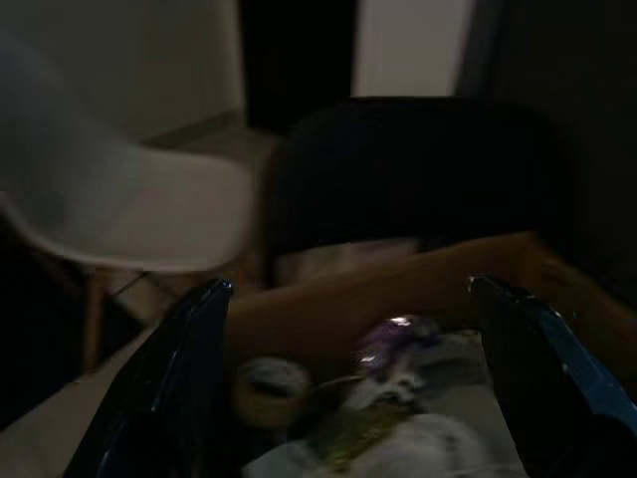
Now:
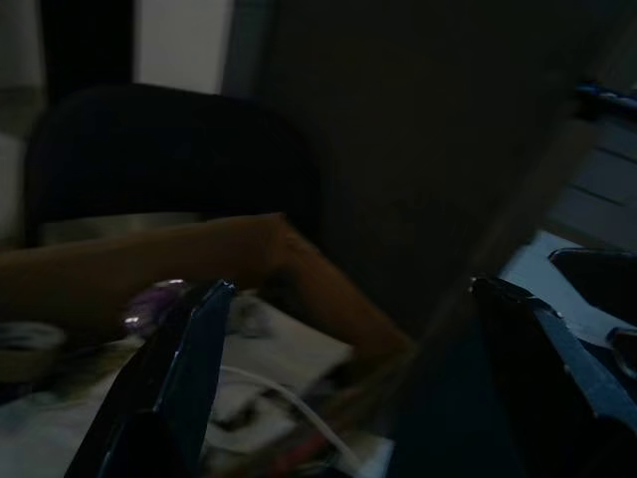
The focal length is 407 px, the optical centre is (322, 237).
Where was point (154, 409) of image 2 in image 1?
on the gripper
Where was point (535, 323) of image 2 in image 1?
on the gripper
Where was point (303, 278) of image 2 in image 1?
[569, 312]
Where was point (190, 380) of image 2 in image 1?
on the gripper
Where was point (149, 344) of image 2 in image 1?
on the gripper
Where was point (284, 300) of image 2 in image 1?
hidden
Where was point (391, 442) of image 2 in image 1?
out of view
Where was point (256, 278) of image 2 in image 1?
hidden
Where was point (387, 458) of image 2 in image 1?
out of view
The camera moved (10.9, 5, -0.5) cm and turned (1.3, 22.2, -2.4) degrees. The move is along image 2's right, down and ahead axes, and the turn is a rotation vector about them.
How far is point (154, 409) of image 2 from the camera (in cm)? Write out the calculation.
Match in image 1: it moves with the camera, so can't triangulate
Depth by eye ≈ 6.5 cm
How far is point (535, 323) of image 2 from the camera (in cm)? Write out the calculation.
Match in image 1: it moves with the camera, so can't triangulate
Depth by eye ≈ 8.0 cm
